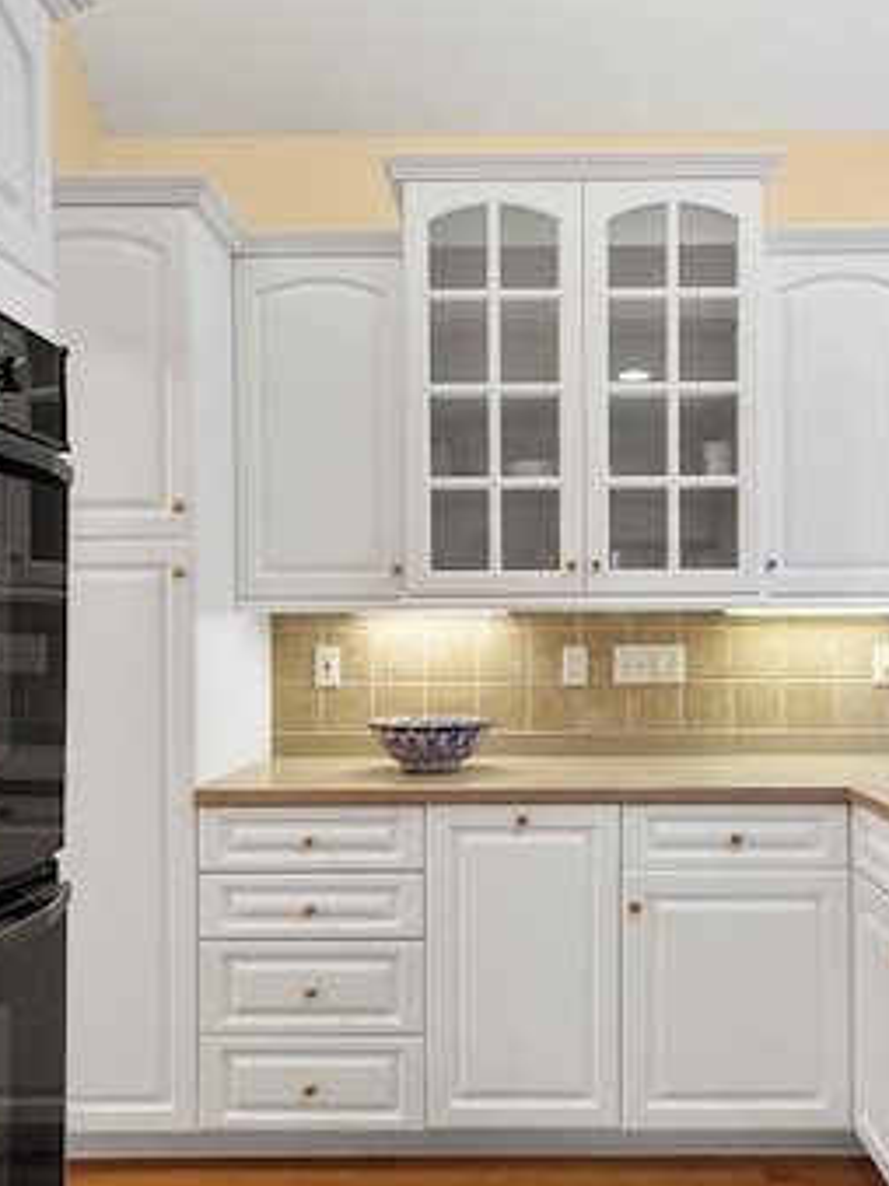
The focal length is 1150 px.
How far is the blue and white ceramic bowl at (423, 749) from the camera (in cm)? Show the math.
Edge pixels: (369, 727), (491, 725)
Actual size ≈ 29.3 cm
Apparent size = √((491 − 369)² + (727 − 725)²) = 122 px
Depth = focal length × actual size ÷ apparent size = 1150 × 29.3 ÷ 122 = 276.2 cm
